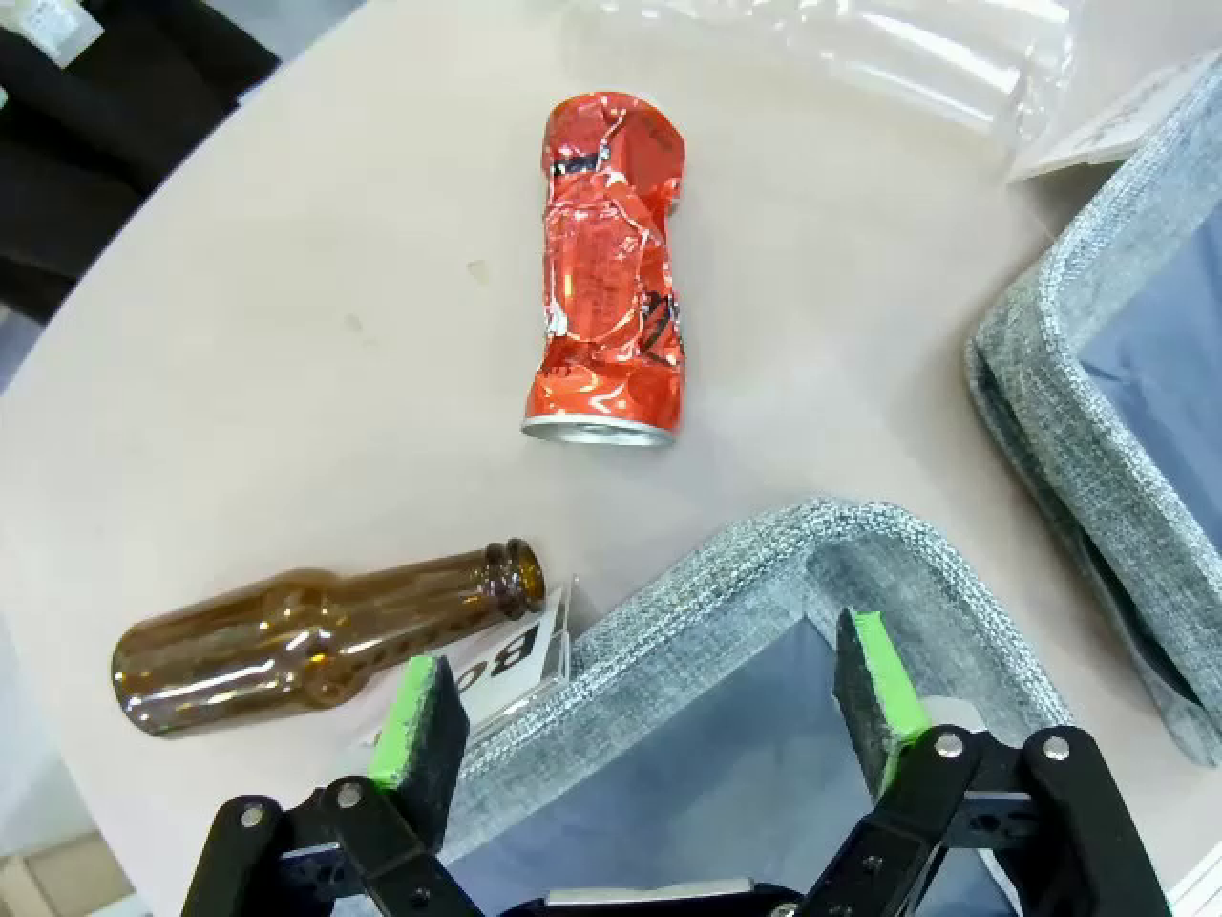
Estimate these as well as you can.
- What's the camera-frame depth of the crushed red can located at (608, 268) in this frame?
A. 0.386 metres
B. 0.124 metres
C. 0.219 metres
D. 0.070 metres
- C
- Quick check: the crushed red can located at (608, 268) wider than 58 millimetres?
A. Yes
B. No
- B
